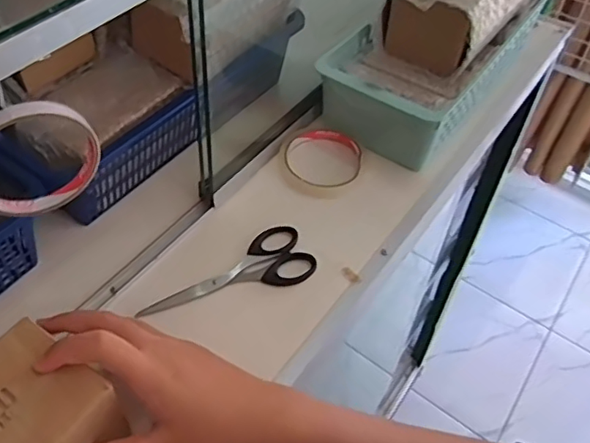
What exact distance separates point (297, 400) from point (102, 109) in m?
0.290

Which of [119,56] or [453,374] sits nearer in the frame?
[119,56]

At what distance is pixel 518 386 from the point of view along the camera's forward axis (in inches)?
66.14

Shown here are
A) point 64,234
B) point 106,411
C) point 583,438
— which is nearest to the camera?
point 106,411

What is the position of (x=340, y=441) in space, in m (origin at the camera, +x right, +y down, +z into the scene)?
(0.027, 0.142, 0.400)

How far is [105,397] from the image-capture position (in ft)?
1.131

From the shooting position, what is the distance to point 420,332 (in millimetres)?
1391

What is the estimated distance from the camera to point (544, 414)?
5.174ft

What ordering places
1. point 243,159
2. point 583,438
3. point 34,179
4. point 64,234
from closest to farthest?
1. point 34,179
2. point 64,234
3. point 243,159
4. point 583,438

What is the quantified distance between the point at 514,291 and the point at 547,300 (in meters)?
0.098

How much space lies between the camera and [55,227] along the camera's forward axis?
0.509 m

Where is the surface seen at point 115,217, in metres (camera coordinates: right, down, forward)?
(-0.169, -0.005, 0.521)

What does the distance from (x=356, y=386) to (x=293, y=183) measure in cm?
117.6

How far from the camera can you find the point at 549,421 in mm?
1573

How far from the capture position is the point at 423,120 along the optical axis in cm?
52.5

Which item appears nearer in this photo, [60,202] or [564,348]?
[60,202]

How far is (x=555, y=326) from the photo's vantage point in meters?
1.769

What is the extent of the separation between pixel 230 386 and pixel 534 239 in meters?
1.778

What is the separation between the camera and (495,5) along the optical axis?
55.8 centimetres

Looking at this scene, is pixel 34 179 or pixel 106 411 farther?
pixel 34 179

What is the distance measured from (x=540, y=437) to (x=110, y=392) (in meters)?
1.431

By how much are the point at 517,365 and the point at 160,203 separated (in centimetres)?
143.6

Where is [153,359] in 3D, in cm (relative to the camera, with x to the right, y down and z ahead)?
(-9.1, 8.6, 36.6)
